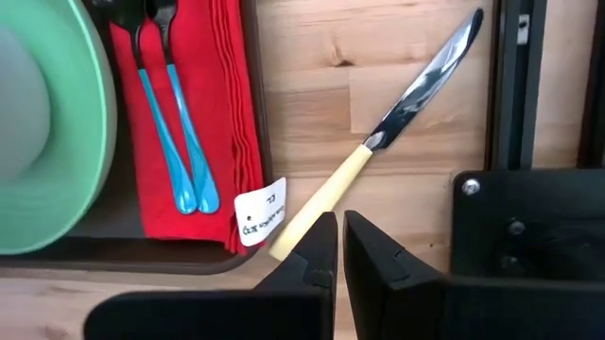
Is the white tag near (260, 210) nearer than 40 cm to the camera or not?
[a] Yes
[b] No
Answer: [a] Yes
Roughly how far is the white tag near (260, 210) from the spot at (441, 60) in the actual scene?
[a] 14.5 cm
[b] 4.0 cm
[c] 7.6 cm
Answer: [a] 14.5 cm
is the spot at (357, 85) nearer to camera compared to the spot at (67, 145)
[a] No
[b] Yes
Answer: [b] Yes
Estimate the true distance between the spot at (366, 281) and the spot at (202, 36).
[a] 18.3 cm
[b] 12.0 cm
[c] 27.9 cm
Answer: [a] 18.3 cm
